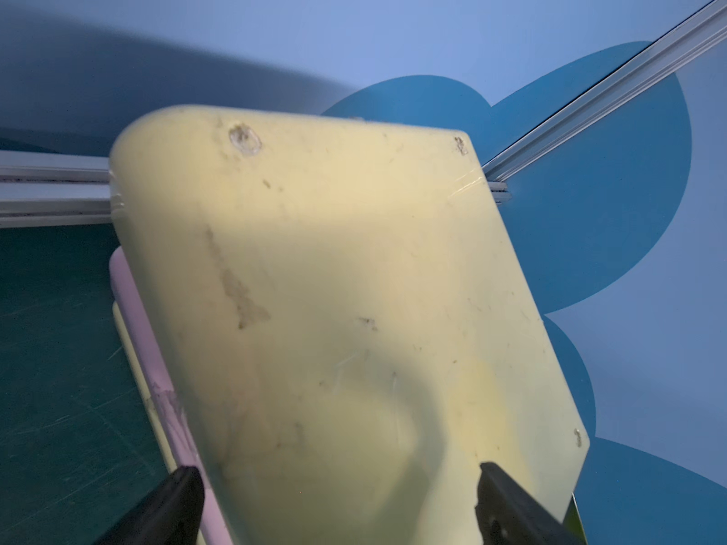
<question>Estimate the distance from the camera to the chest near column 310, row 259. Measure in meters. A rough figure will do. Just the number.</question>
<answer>0.10</answer>
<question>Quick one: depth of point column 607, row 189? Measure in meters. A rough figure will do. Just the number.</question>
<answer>0.52</answer>
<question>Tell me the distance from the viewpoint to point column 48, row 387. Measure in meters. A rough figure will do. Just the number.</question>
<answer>0.21</answer>
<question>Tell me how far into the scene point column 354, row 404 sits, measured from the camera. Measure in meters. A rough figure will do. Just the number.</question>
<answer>0.09</answer>
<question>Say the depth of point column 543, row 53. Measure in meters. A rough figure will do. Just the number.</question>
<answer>0.36</answer>
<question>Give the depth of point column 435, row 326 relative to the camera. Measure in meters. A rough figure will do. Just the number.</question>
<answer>0.12</answer>
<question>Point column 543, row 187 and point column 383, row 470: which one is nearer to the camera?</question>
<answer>point column 383, row 470</answer>
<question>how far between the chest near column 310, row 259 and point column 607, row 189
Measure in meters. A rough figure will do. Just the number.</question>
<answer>0.59</answer>
